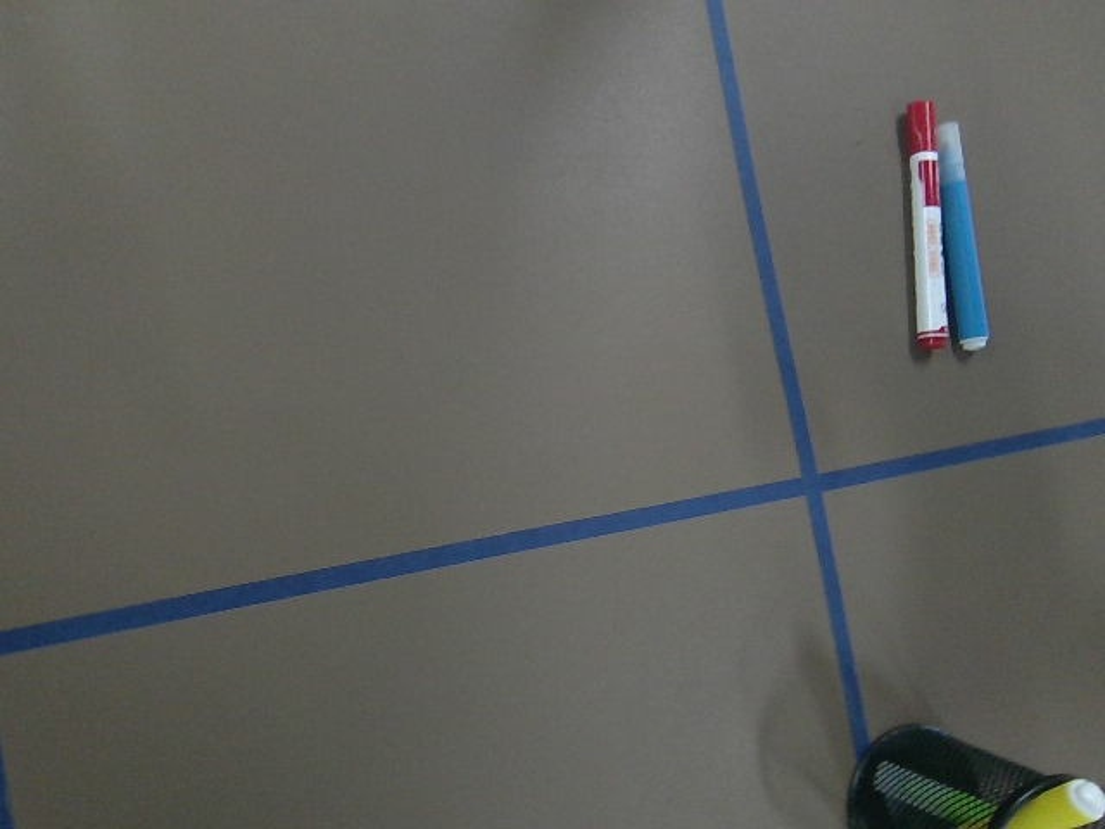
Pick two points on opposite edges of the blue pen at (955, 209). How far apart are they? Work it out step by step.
True span ~ 13.2 cm
Opposite edges: (943, 125), (975, 349)
Span in pixels = sqrt((975 - 943)**2 + (349 - 125)**2) = 226 px
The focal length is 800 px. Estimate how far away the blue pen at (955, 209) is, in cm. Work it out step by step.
Depth = focal length * true span / span in pixels = 800 * 13.2 / 226 = 46.7 cm
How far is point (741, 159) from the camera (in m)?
0.440
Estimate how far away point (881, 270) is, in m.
0.456
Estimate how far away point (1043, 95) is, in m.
0.496
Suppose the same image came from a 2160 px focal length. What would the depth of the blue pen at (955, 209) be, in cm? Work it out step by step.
Depth = focal length * true span / span in pixels = 2160 * 13.2 / 226 = 126.2 cm
